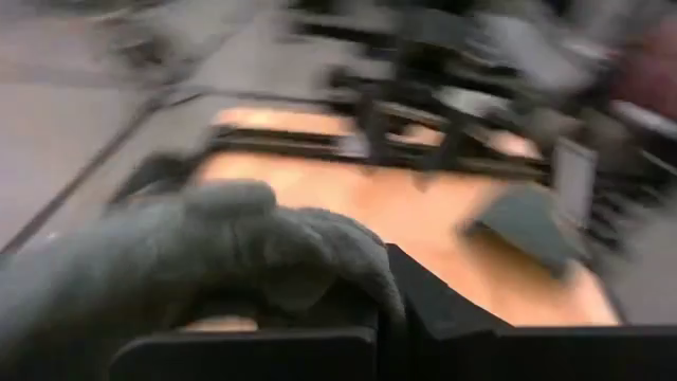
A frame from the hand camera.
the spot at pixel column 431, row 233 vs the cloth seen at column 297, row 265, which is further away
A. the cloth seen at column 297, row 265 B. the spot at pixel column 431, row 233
B
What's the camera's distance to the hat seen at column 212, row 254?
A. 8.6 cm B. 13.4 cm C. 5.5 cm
A
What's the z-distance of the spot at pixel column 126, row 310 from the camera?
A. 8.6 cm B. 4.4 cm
A
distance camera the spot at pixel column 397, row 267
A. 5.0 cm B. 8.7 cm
B
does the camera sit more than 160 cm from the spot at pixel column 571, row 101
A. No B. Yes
A
